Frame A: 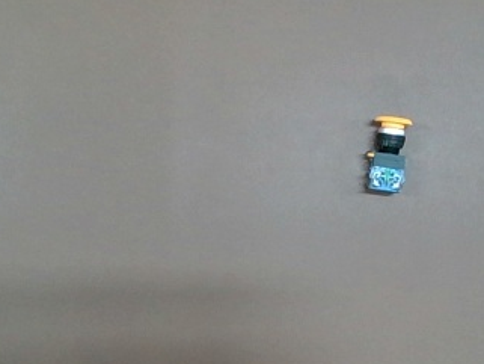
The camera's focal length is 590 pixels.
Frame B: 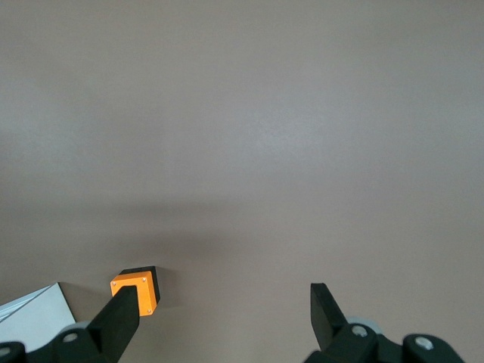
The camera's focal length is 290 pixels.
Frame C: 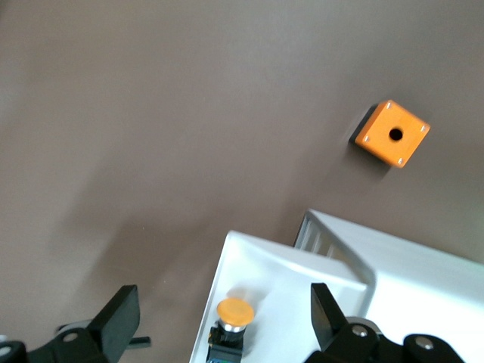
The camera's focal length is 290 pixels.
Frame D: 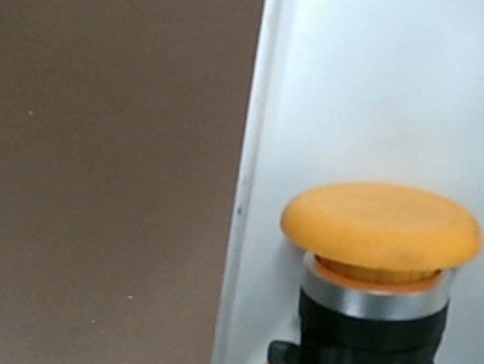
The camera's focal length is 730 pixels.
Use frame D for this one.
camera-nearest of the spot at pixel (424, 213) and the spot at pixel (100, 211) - the spot at pixel (424, 213)
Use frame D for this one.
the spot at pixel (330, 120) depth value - 148 mm
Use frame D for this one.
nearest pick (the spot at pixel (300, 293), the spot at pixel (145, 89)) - the spot at pixel (300, 293)
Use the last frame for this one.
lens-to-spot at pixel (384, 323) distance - 135 mm
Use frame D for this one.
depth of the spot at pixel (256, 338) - 159 mm
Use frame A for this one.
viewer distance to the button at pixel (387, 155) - 593 mm
